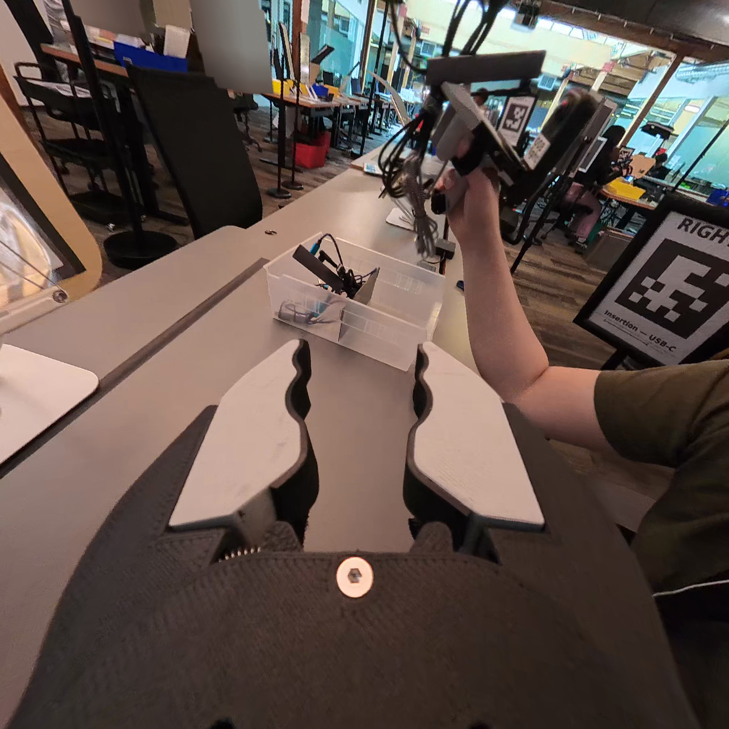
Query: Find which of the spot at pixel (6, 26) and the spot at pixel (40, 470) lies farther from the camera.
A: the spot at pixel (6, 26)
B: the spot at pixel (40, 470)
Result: A: the spot at pixel (6, 26)
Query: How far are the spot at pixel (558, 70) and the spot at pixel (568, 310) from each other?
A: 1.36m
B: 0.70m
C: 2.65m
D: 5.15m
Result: D: 5.15m
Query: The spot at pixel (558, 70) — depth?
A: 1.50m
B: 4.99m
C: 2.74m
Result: B: 4.99m
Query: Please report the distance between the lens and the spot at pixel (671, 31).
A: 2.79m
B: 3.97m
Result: B: 3.97m
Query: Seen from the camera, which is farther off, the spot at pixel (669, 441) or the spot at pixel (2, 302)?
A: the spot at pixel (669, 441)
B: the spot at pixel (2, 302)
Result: A: the spot at pixel (669, 441)
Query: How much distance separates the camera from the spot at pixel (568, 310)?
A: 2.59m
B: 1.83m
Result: A: 2.59m
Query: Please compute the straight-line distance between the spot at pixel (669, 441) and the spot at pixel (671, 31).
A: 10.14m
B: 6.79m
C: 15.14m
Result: B: 6.79m
